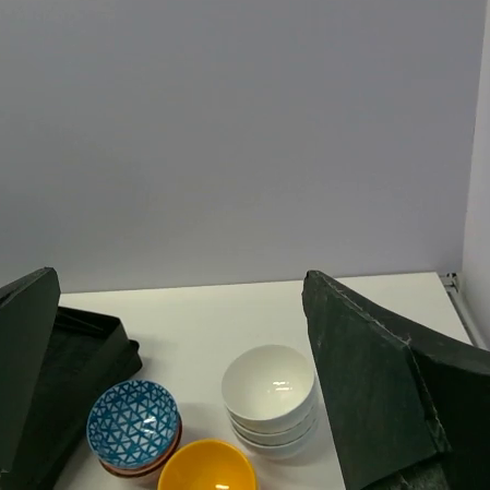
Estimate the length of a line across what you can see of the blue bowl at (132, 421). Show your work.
True span ≈ 11.6 cm
Edge pixels: (87, 424), (177, 424)
Span in the image = 177 - 87 = 90 px
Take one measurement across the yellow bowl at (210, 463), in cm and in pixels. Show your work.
True span ≈ 9.9 cm
Edge pixels: (166, 464), (250, 464)
Span in the image = 250 - 166 = 84 px
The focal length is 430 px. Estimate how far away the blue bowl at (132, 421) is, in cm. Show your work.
Depth = focal length × true span / span in the image = 430 × 11.6 / 90 = 55.4 cm
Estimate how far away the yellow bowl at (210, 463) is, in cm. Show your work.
Depth = focal length × true span / span in the image = 430 × 9.9 / 84 = 50.7 cm
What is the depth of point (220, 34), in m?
0.650
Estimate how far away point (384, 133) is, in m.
0.681
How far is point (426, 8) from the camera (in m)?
0.583
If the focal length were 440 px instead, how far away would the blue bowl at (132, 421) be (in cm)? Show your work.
Depth = focal length × true span / span in the image = 440 × 11.6 / 90 = 56.7 cm
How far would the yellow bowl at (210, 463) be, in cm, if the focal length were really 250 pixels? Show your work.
Depth = focal length × true span / span in the image = 250 × 9.9 / 84 = 29.5 cm
